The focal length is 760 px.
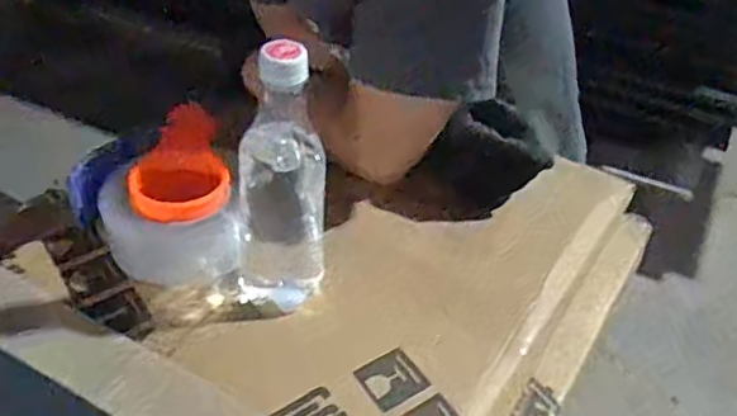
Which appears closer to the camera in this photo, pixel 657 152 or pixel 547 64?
pixel 547 64

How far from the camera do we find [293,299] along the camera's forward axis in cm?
59.1

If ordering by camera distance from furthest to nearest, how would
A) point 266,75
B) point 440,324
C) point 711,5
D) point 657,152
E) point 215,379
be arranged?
1. point 657,152
2. point 711,5
3. point 440,324
4. point 215,379
5. point 266,75

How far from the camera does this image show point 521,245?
648mm

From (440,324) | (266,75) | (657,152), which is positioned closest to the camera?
(266,75)

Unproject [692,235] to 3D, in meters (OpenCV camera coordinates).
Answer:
(0.746, 0.063, 1.744)

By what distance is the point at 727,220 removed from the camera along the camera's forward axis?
1768 mm

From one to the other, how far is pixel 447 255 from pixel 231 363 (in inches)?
8.24

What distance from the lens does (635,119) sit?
176.5 cm

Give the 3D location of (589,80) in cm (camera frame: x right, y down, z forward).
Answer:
(52.7, -30.4, 180.5)

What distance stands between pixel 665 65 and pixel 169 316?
1392 mm

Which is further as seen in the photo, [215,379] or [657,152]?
[657,152]

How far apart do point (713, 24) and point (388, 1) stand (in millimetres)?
1177

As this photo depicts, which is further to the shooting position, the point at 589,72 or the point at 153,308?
the point at 589,72

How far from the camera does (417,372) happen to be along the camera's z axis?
548 millimetres

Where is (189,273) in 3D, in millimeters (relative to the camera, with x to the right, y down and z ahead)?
(-147, 54, 621)

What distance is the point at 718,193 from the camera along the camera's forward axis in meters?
1.769

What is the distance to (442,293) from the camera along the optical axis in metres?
0.613

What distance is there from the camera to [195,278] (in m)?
0.621

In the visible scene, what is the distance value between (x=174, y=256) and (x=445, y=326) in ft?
0.743

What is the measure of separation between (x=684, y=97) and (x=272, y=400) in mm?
1411

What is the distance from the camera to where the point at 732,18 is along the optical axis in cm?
150.0

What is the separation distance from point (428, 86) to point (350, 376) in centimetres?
24.0
